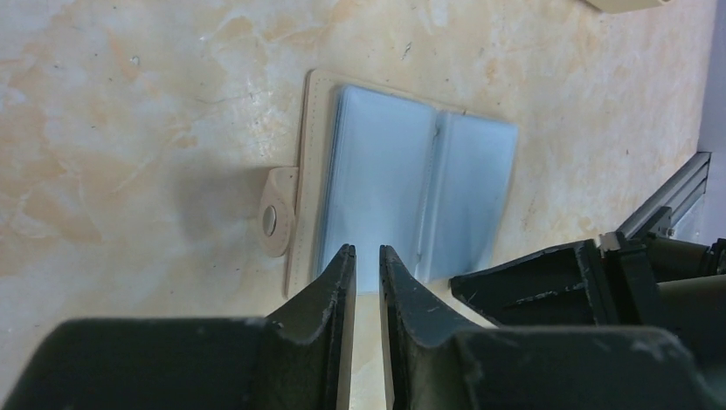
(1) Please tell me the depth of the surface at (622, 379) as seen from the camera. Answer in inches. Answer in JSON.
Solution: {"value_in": 1.2}
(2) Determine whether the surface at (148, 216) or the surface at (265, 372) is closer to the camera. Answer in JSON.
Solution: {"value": "surface at (265, 372)"}
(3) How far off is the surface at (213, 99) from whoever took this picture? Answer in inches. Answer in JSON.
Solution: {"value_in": 5.4}
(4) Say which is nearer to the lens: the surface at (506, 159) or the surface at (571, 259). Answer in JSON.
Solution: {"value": "surface at (571, 259)"}
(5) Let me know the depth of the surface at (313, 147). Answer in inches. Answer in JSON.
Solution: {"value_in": 6.6}
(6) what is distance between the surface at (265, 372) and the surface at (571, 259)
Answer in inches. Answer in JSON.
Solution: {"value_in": 8.0}
